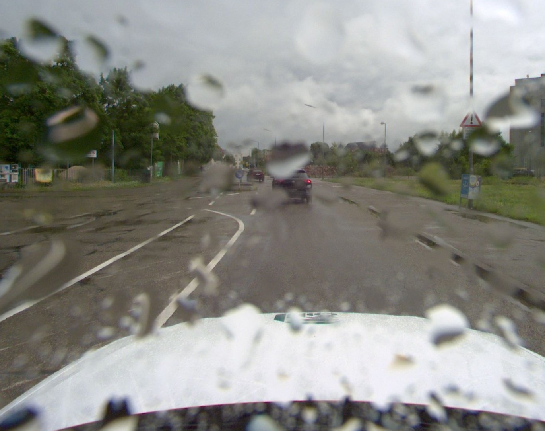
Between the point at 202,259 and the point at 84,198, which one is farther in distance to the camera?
the point at 84,198

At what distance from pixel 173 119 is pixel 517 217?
44080mm

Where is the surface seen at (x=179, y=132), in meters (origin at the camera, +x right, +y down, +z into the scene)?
(-9.96, -9.08, 42.13)

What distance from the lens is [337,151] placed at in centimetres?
6755

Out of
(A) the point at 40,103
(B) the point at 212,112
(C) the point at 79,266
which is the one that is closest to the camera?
(C) the point at 79,266

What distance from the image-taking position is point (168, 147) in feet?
133

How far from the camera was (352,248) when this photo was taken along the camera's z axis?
7.49 m

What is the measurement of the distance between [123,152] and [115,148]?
70cm

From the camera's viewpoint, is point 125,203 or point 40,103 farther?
point 40,103

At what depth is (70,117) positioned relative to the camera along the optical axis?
96.3 feet

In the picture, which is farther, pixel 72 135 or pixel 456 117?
pixel 72 135

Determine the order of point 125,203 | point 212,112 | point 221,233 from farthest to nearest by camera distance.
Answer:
point 212,112 > point 125,203 > point 221,233

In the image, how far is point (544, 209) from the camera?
41.9 ft

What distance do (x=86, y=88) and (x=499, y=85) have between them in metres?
23.3

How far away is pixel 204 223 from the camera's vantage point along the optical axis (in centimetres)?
1143

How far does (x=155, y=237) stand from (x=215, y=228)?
167 cm

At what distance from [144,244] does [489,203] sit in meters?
13.4

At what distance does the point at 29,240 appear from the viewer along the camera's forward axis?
9483mm

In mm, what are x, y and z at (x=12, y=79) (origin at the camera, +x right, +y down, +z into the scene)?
(-14623, -7668, 22213)

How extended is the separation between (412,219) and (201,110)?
5114cm

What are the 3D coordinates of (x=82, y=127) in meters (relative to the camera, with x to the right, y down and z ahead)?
(-13.32, -6.21, 27.78)

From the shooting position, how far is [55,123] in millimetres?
25376

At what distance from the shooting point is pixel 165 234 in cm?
976
